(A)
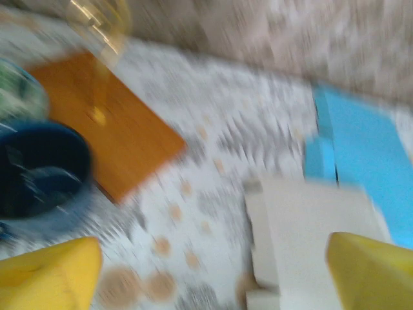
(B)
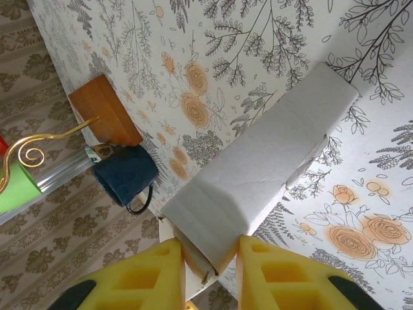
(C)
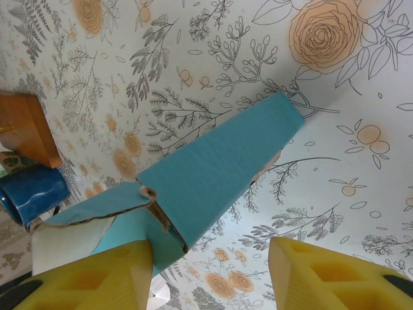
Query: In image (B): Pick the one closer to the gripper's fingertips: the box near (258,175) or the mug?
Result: box
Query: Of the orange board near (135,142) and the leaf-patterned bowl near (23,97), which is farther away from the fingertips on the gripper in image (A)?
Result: leaf-patterned bowl
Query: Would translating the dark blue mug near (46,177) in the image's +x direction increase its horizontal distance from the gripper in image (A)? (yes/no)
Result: no
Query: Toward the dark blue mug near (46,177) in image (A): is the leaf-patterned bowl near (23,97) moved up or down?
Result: down
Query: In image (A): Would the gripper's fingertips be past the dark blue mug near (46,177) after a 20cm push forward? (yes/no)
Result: yes
